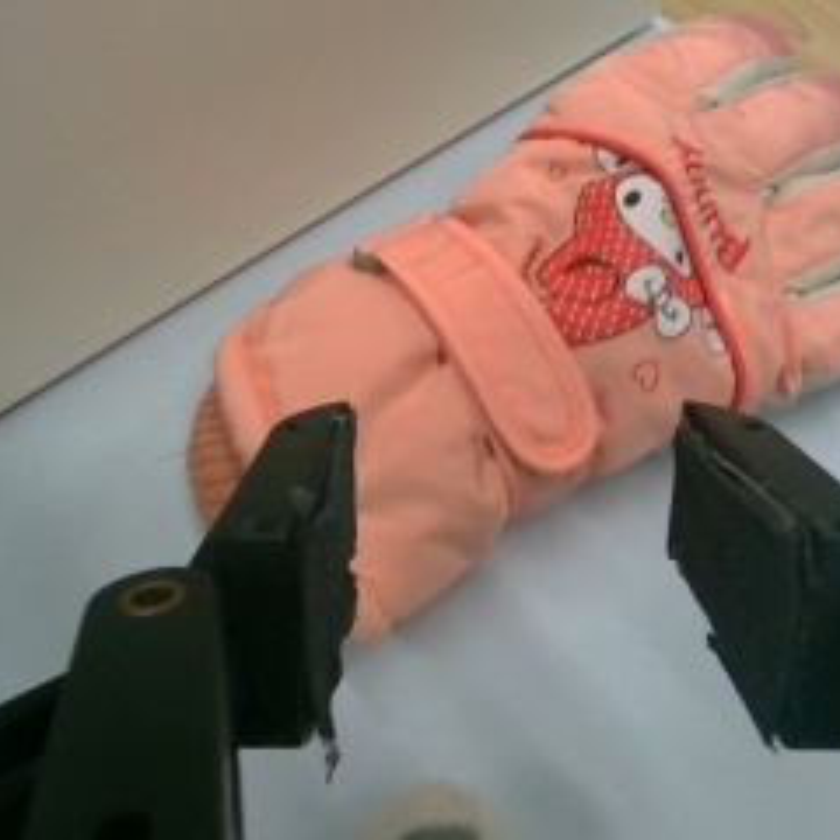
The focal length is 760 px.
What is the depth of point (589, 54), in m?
0.27
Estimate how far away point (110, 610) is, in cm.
6.6
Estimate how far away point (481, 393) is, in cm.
15.7
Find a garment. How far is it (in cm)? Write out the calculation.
Location: (624, 285)
Opposite edges: (478, 179), (629, 463)
Size in pixels = √((629 − 478)² + (463 − 179)²) = 322 px
Real size ≈ 7.6 cm
Distance = focal length × real size / size in pixels = 760 × 7.6 / 322 = 17.9 cm
